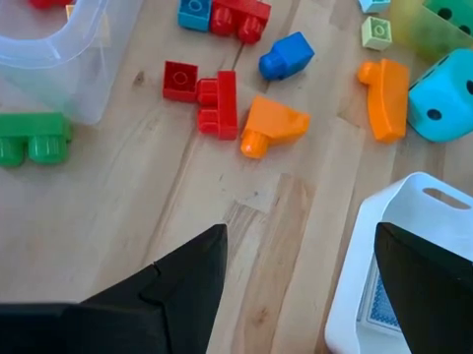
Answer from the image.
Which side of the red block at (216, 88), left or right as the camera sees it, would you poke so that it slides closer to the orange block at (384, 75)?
left
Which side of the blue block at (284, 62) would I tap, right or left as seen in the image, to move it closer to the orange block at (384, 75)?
left
